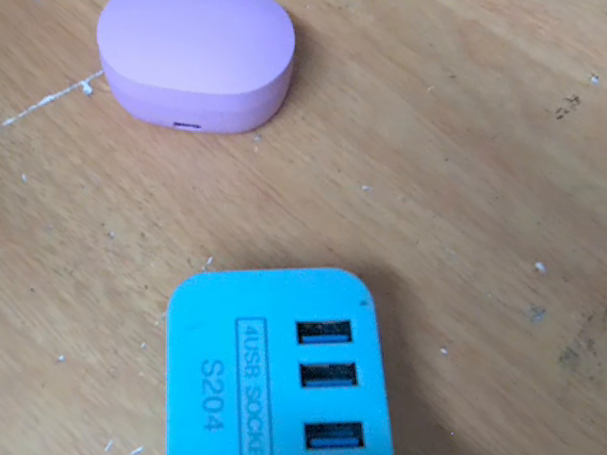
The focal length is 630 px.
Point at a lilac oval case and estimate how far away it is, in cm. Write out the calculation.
Position in the image: (199, 42)
Opposite edges: (98, 43), (291, 67)
Apparent size = √((291 − 98)² + (67 − 43)²) = 194 px
Physical size ≈ 5.7 cm
Depth = focal length × physical size / apparent size = 630 × 5.7 / 194 = 18.5 cm
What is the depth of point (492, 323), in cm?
17.9
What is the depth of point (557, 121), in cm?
20.8
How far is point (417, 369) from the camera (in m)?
0.17
